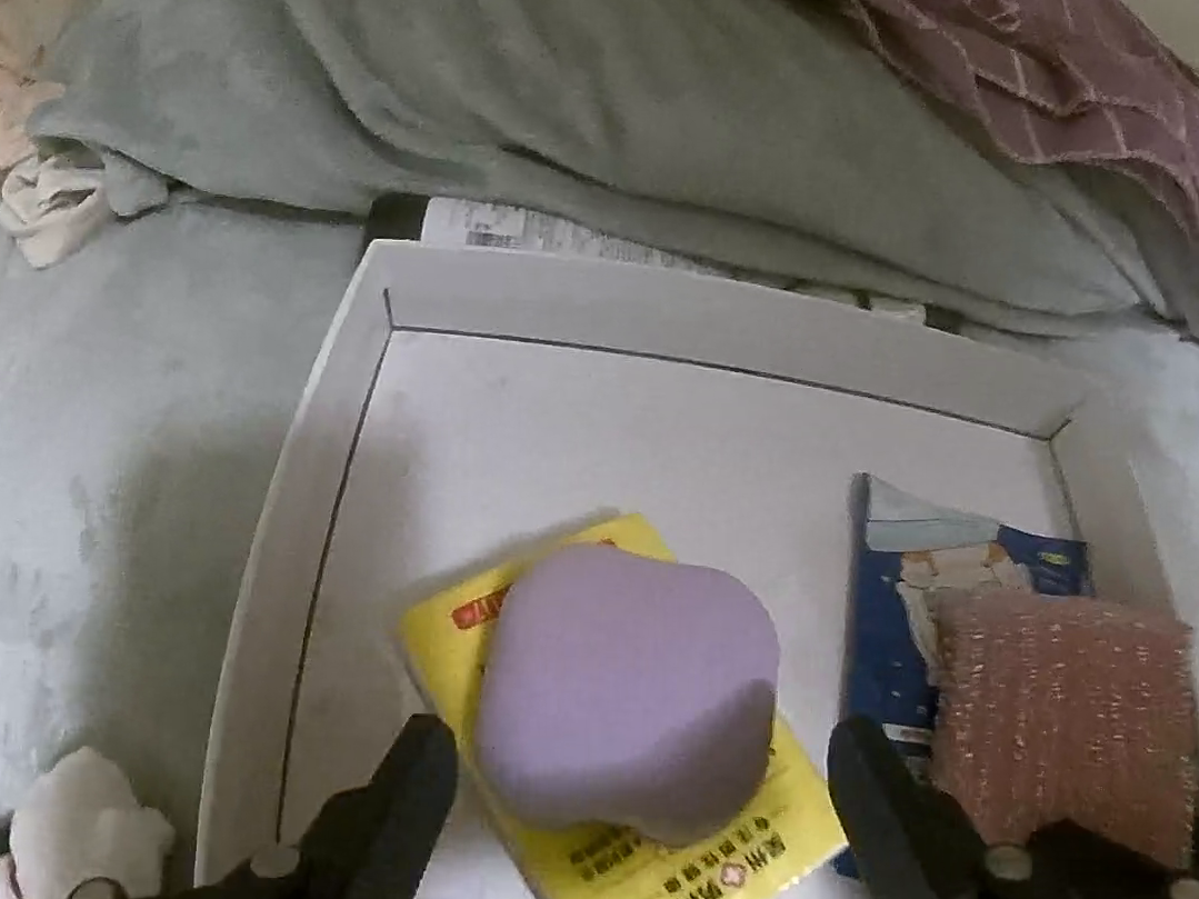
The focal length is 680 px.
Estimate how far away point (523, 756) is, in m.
0.128
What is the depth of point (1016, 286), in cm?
25.4
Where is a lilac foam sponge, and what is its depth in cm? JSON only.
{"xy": [632, 677], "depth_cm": 13.5}
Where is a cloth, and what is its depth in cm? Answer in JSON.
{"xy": [1052, 70], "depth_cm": 21.6}
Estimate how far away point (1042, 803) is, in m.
0.147
